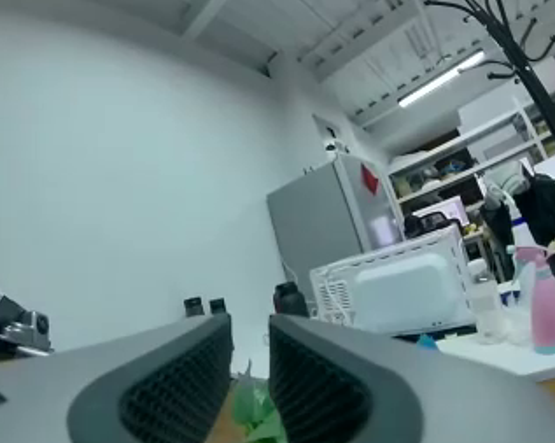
Please tell me the depth of the spot at pixel column 151, row 258 as seen from the camera. In mm, please.
=> 953 mm
Distance, the spot at pixel column 300, row 42 to the spot at pixel column 84, row 203 in mm?
=> 2112 mm
Tell me the distance from the viewpoint to the spot at pixel column 398, row 195. In mm, please.
=> 3389 mm
Distance between the spot at pixel column 32, row 76 and the spot at pixel column 151, row 258 please
In mm, please.
=> 920 mm
Does the spot at pixel column 84, row 203 lie farther from the camera than the spot at pixel column 18, row 216? Write 1 for yes and 0 for no.
=> 1
In this picture, how far from the camera is the spot at pixel column 300, row 42 in mm?
=> 1982 mm
How far back from the lens is the spot at pixel column 277, row 116 in mm?
=> 1963 mm
